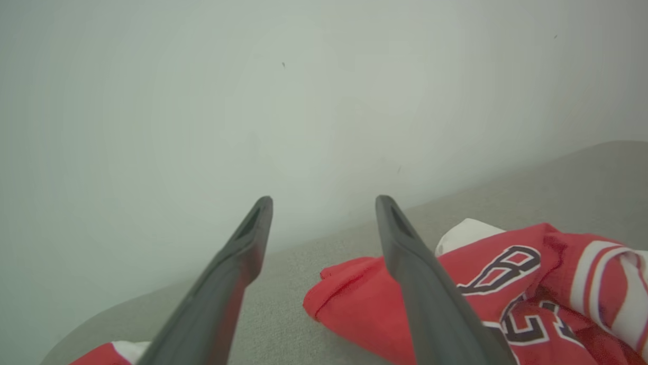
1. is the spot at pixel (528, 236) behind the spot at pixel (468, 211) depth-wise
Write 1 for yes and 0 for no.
0
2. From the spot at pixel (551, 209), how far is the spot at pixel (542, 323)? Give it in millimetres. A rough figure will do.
approximately 241 mm
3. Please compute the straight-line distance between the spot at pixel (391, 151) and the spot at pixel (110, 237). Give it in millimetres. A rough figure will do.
approximately 562 mm
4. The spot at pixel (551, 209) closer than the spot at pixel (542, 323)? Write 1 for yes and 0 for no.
0
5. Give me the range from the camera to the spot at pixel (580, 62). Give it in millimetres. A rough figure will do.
approximately 559 mm
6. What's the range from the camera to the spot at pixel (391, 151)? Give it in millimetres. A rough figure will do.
approximately 525 mm
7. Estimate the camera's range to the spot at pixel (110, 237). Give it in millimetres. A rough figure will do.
approximately 450 mm
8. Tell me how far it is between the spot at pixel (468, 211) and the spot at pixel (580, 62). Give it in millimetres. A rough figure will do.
approximately 515 mm
